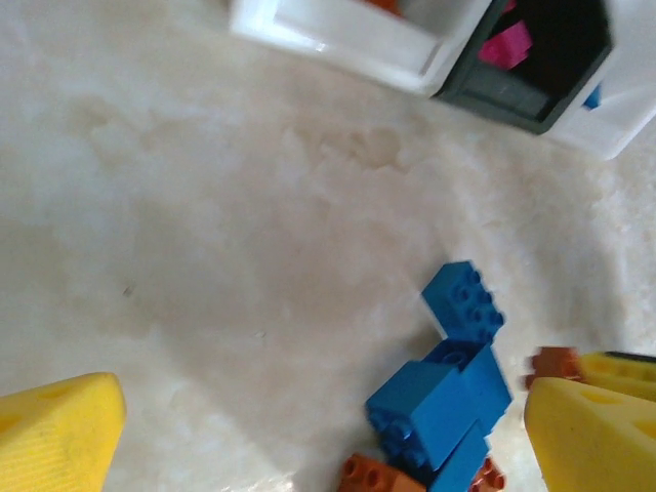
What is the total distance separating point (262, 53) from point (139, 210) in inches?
4.00

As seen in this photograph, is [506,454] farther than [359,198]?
Yes

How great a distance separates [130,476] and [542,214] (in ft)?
1.103

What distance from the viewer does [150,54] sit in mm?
168

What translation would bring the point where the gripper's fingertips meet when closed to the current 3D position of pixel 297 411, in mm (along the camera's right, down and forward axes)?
(-12, 40, 90)

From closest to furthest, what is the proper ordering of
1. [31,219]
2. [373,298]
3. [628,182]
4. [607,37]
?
1. [31,219]
2. [373,298]
3. [607,37]
4. [628,182]

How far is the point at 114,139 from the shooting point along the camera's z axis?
0.510ft

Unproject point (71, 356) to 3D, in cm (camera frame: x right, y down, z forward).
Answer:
(-8.6, 3.7, 13.8)

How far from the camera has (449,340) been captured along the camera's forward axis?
24.1 cm

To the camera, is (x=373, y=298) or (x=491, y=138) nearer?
(x=373, y=298)

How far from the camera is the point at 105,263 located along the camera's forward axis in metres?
0.148

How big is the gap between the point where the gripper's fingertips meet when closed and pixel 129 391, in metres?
0.090

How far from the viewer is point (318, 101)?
21.6 centimetres

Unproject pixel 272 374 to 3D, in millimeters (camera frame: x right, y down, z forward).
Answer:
(-22, 56, 179)

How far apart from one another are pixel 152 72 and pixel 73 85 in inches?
1.22

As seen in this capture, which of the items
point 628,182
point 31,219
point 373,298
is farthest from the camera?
point 628,182

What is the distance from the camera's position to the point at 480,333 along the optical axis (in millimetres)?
234

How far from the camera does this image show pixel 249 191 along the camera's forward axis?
18.5 centimetres

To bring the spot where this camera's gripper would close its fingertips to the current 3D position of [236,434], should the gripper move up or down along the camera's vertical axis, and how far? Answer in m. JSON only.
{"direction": "down", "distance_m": 0.042}

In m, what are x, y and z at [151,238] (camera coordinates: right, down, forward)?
(-0.067, -0.004, 0.158)

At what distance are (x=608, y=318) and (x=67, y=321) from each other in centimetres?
43.5

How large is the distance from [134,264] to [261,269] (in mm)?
54

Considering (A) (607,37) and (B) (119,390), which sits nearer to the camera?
(B) (119,390)

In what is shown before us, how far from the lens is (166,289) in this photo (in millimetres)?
159

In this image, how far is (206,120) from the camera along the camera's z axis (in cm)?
17.8

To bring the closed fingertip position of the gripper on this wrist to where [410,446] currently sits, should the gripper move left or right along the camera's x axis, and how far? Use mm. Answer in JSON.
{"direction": "right", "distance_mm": 41}

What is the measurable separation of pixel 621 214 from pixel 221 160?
0.447 m
